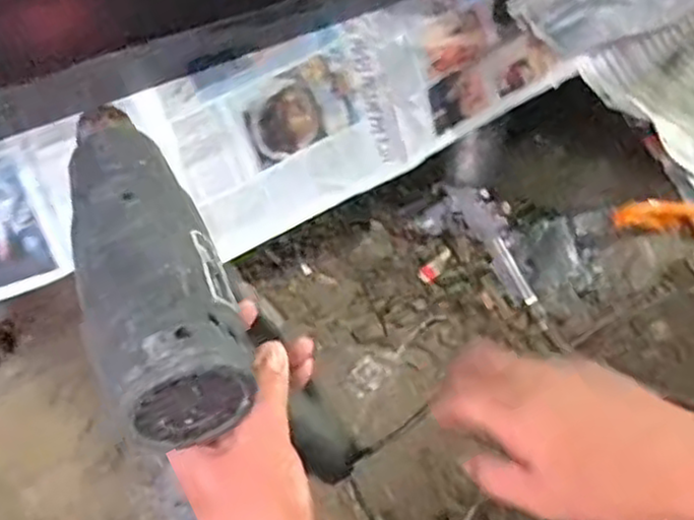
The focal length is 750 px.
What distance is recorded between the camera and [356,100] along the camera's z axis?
2.387 feet

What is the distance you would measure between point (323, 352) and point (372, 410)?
0.297ft

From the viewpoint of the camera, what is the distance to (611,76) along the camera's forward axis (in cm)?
82.9

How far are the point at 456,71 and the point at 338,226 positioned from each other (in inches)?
11.11

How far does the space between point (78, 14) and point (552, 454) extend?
0.52m

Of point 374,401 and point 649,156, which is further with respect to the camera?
point 649,156

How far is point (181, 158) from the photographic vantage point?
66.8 centimetres

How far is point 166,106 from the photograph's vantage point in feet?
2.13

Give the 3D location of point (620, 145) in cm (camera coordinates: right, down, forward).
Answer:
(36.7, -15.4, 101.8)

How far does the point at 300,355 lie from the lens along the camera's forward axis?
0.43 metres

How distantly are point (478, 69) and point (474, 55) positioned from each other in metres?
0.02

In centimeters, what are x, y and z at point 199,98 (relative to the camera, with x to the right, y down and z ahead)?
(-13.0, -14.3, 65.8)

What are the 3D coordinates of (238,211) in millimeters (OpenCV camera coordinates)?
(-107, -47, 733)

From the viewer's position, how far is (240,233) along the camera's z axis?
0.75 meters

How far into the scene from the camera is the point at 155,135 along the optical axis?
25.49 inches

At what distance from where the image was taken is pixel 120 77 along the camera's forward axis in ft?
2.13

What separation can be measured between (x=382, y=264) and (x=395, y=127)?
0.23 m

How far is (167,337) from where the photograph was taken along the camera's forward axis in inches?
12.50

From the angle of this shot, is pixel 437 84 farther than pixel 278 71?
Yes

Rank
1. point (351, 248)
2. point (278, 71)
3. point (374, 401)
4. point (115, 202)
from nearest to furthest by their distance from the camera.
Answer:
1. point (115, 202)
2. point (278, 71)
3. point (374, 401)
4. point (351, 248)

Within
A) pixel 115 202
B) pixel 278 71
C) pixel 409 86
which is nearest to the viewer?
pixel 115 202

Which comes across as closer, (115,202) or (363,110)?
(115,202)

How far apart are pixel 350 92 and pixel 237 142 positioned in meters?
0.12
